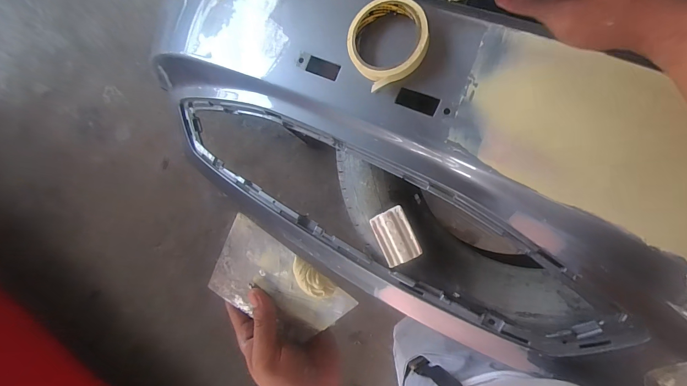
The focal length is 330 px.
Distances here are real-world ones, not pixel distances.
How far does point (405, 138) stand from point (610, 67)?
0.669 feet

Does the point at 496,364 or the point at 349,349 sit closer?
the point at 496,364

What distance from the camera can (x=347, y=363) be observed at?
133.5 centimetres

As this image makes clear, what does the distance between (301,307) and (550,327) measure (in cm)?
33.6

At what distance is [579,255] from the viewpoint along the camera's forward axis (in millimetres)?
365

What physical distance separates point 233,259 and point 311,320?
8.7 cm

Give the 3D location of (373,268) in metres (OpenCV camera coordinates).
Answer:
(0.042, 0.105, 0.469)

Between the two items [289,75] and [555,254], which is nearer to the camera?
[555,254]

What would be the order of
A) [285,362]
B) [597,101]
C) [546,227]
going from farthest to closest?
[546,227] → [597,101] → [285,362]

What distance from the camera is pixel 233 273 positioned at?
0.299m

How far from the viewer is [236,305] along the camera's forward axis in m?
0.307

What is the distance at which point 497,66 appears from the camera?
1.203 ft

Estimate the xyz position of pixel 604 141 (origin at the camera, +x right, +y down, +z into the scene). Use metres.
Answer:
(0.251, -0.050, 0.322)

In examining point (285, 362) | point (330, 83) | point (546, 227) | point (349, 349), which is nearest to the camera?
point (285, 362)

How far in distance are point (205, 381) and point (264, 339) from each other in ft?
5.038

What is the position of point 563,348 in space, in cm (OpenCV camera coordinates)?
(26.5, 18.8, 40.2)

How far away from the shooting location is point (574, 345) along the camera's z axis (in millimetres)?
400

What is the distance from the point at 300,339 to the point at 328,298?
62mm

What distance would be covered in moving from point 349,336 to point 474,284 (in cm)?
100.4

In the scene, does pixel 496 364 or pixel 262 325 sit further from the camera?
pixel 496 364

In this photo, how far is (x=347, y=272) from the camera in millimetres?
507

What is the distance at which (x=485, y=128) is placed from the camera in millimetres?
367

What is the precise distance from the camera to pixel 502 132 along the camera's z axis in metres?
0.360
